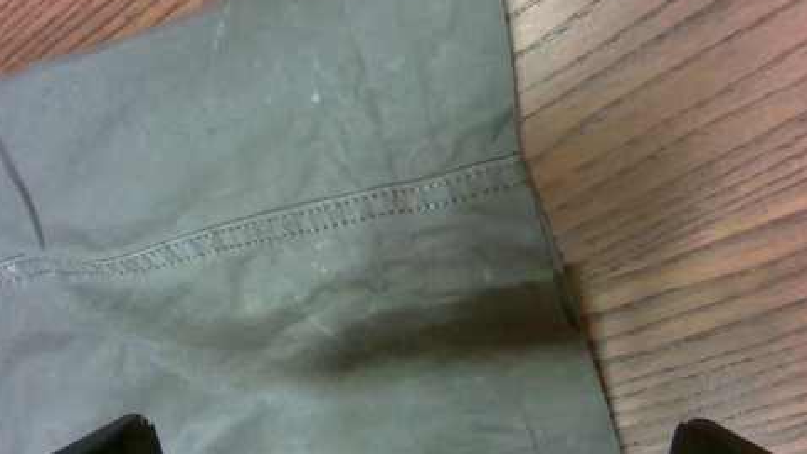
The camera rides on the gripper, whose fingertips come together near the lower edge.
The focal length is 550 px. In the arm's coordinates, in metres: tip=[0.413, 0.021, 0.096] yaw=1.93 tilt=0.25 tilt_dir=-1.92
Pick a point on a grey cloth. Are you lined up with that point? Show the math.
Grey cloth: at (214, 239)
Spot straight below the gripper: (470, 269)
Error right in the image ≈ -0.099 m
Error up in the image ≈ 0.004 m
Image right, in the arm's axes = (cos(yaw), sin(yaw)) = (cos(1.93), sin(1.93)) = (-0.352, 0.936)
Image up, in the arm's axes = (-sin(yaw), cos(yaw)) = (-0.936, -0.352)
Move = error right · image right + error up · image up = -0.099 · (-0.352, 0.936) + 0.004 · (-0.936, -0.352) = (0.031, -0.094) m
Target = tip + move = (0.413, 0.021) + (0.031, -0.094) = (0.444, -0.073) m
Distance to move = √(0.031² + (-0.094)²) = 0.099 m
Lined up (within 0.02 m)? 0.099 ≥ 0.02, so no
